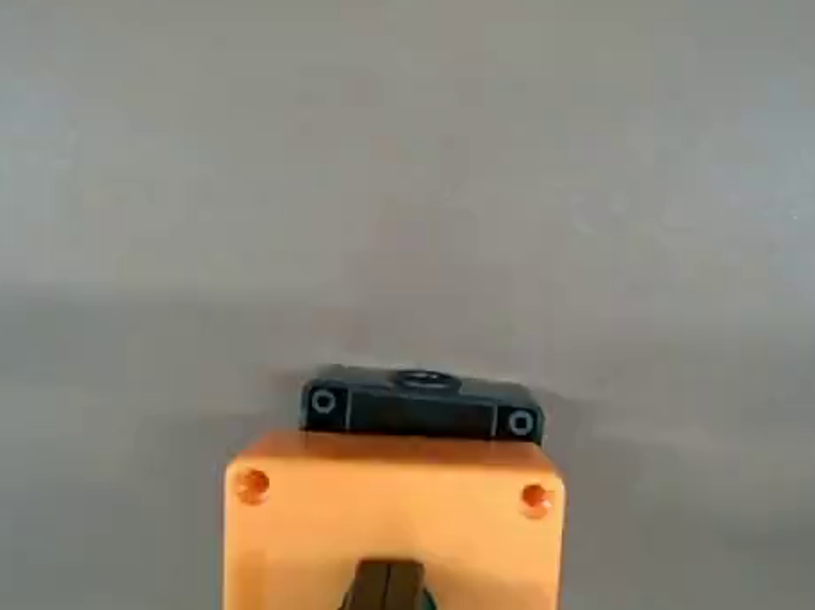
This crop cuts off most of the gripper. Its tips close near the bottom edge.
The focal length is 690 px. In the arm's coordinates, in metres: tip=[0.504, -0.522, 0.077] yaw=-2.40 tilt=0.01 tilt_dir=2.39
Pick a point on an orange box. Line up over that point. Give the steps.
Orange box: at (316, 502)
Going straight down, the gripper lands at: (408, 493)
Gap right in the picture ≈ -0.018 m
Gap up in the picture ≈ 0.020 m
Picture right, in the arm's axes = (cos(yaw), sin(yaw)) = (cos(-2.40), sin(-2.40)) = (-0.737, -0.675)
Picture up, in the arm's axes = (-sin(yaw), cos(yaw)) = (0.675, -0.737)
Move = gap right × picture right + gap up × picture up = -0.018 × (-0.737, -0.675) + 0.020 × (0.675, -0.737) = (0.027, -0.003) m
New position = tip + move = (0.504, -0.522) + (0.027, -0.003) = (0.531, -0.525) m
Distance to move = √(0.027² + (-0.003)²) = 0.027 m
Lined up already (within 0.02 m)? 0.027 ≥ 0.02, so no
